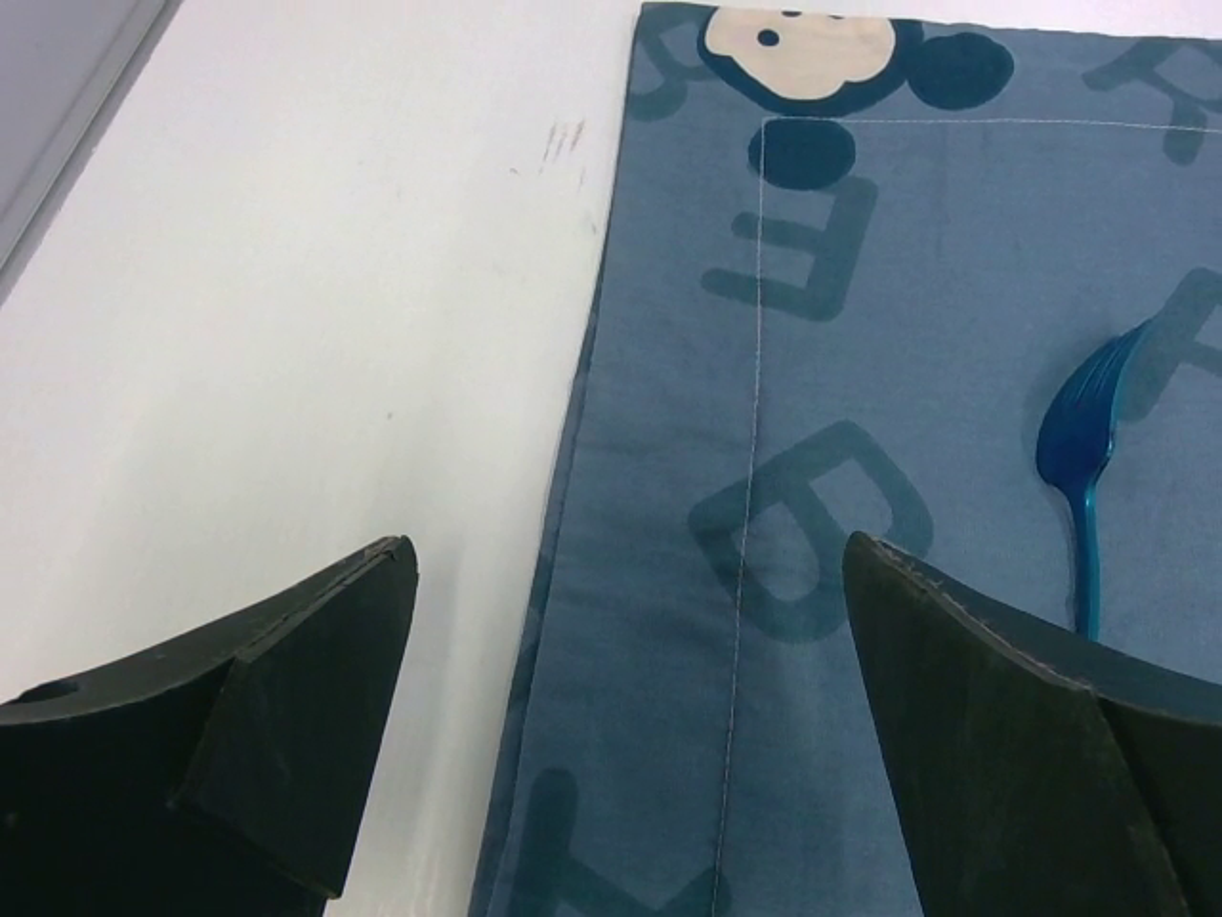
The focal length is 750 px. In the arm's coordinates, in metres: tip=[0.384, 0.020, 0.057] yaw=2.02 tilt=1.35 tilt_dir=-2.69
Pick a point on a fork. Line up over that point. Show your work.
Fork: pixel (1075, 444)
Going straight down, the gripper lands at: (629, 607)
Error right in the image ≈ 0.113 m
Error up in the image ≈ 0.040 m
Image right, in the arm's axes = (cos(yaw), sin(yaw)) = (cos(2.02), sin(2.02)) = (-0.434, 0.901)
Image up, in the arm's axes = (-sin(yaw), cos(yaw)) = (-0.901, -0.434)
Move = error right × image right + error up × image up = 0.113 × (-0.434, 0.901) + 0.040 × (-0.901, -0.434) = (-0.085, 0.084) m
Goal = tip + move = (0.384, 0.020) + (-0.085, 0.084) = (0.299, 0.104) m
Distance to move = √((-0.085)² + 0.084²) = 0.120 m
Already lined up (within 0.02 m)? 0.120 ≥ 0.02, so no
